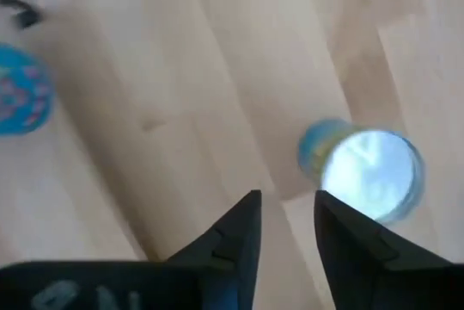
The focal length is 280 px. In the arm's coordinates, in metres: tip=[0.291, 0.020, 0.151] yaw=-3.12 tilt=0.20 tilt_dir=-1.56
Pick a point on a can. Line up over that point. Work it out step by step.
Can: pixel (361, 162)
Spot straight below the gripper: (276, 145)
Offset right in the picture ≈ 0.050 m
Offset up in the picture ≈ 0.003 m
Picture right, in the arm's axes = (cos(yaw), sin(yaw)) = (cos(-3.12), sin(-3.12)) = (-1.000, -0.022)
Picture up, in the arm's axes = (-sin(yaw), cos(yaw)) = (0.022, -1.000)
Move = offset right × picture right + offset up × picture up = 0.050 × (-1.000, -0.022) + 0.003 × (0.022, -1.000) = (-0.050, -0.004) m
Goal = tip + move = (0.291, 0.020) + (-0.050, -0.004) = (0.241, 0.016) m
Length of the move = √((-0.050)² + (-0.004)²) = 0.050 m
Lined up before the move (within 0.02 m)? 0.050 ≥ 0.02, so no
